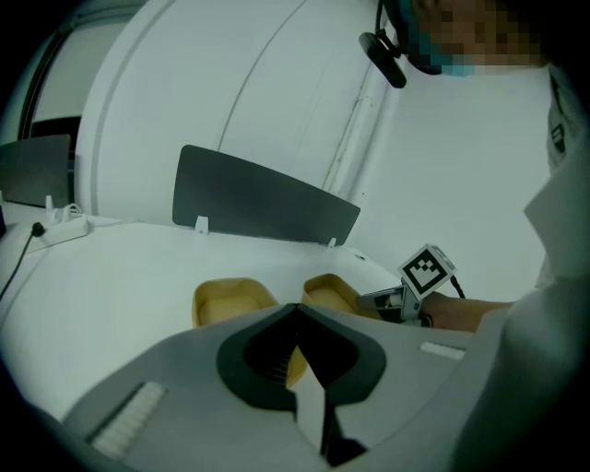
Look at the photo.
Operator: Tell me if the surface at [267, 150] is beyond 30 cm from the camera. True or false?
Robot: true
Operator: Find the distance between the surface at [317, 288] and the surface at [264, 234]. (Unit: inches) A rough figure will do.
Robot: Around 11 in.
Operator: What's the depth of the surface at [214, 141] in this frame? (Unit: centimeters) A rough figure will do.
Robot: Its depth is about 39 cm.
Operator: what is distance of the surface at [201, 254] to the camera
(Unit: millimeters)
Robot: 319 mm from the camera.
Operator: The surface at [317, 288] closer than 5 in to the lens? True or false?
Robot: false
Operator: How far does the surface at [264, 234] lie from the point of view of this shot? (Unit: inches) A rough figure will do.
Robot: Roughly 21 in.
